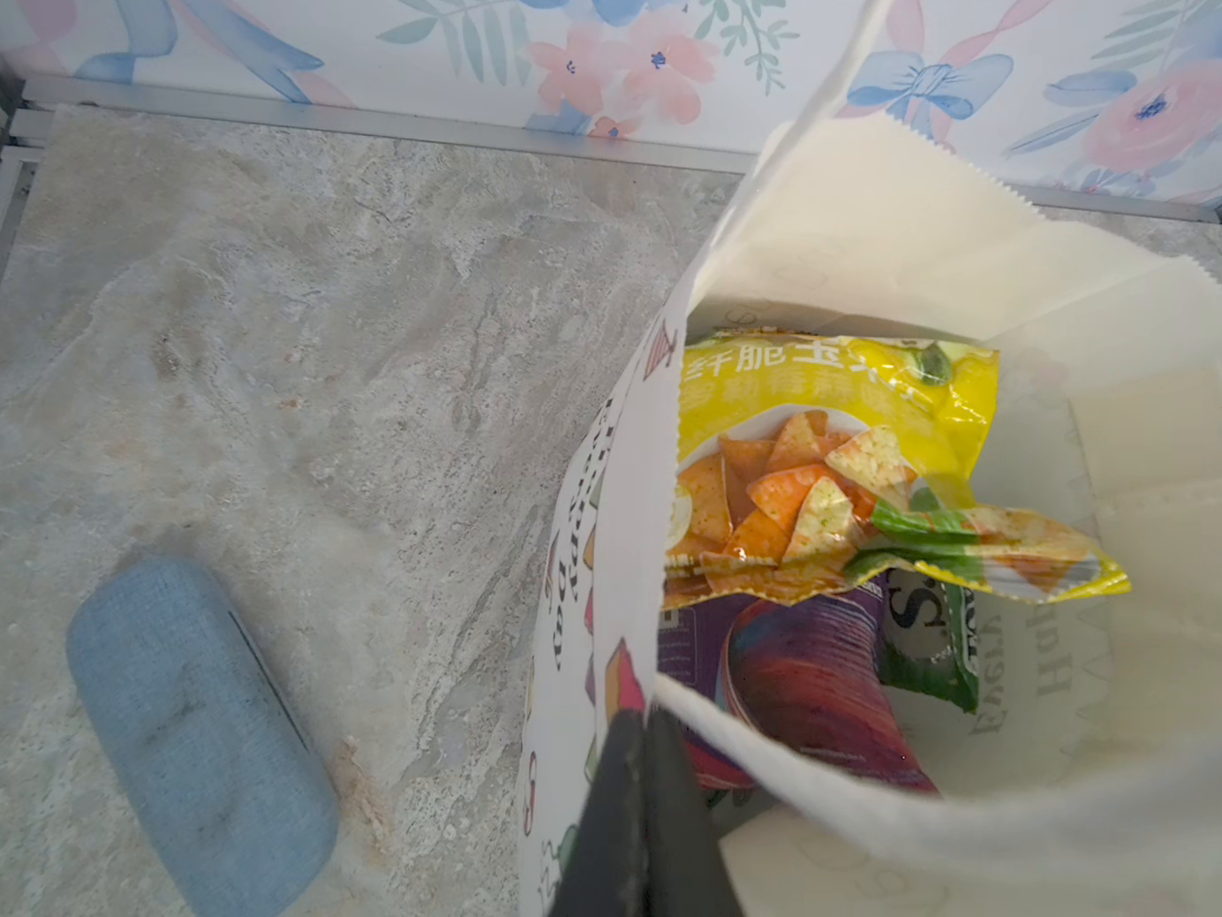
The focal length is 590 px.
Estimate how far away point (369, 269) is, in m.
0.391
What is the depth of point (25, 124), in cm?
38.0
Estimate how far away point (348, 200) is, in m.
0.406
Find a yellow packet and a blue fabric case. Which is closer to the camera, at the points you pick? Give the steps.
Yellow packet: pixel (833, 436), depth ≈ 19.4 cm
Blue fabric case: pixel (220, 771), depth ≈ 25.4 cm
Depths: 19.4 < 25.4
Closer to the camera: yellow packet
